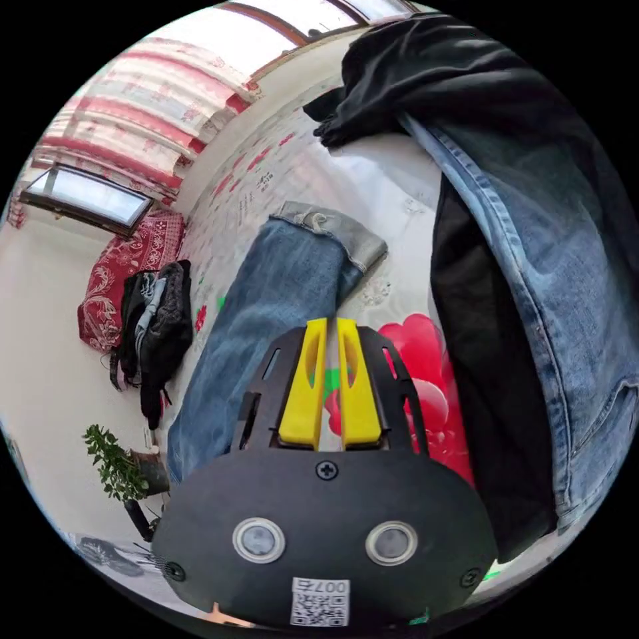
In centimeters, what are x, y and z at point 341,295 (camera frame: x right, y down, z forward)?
(3.0, -4.3, 25.3)

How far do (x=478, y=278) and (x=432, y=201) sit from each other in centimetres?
14.3

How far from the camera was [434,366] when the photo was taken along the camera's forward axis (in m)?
0.17

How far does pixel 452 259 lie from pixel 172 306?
880 mm

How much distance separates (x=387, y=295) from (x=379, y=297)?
10 mm

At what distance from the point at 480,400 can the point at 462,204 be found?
0.21 metres

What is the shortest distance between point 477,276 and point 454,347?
7.4 centimetres

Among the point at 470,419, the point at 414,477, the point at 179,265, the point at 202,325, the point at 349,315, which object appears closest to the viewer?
the point at 414,477

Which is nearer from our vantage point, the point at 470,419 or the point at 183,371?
the point at 470,419

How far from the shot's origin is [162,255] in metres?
1.21

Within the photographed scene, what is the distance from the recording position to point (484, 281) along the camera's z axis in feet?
0.44

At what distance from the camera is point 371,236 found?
237mm

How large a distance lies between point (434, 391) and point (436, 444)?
5.7 centimetres

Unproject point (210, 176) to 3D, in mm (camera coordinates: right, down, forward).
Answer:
(-1035, -1426, 1236)

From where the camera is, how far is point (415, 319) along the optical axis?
0.625ft

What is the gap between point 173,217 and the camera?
4.371 ft

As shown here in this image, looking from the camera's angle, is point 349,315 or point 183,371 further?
point 183,371

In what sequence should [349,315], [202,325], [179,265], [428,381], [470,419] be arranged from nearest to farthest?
1. [470,419]
2. [428,381]
3. [349,315]
4. [202,325]
5. [179,265]

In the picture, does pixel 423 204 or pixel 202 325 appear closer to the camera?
pixel 423 204

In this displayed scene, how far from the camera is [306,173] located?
399 millimetres

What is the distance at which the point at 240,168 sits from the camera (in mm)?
894

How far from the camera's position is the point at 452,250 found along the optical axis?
0.16 meters

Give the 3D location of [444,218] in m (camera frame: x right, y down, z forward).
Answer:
(0.144, -0.124, 0.164)
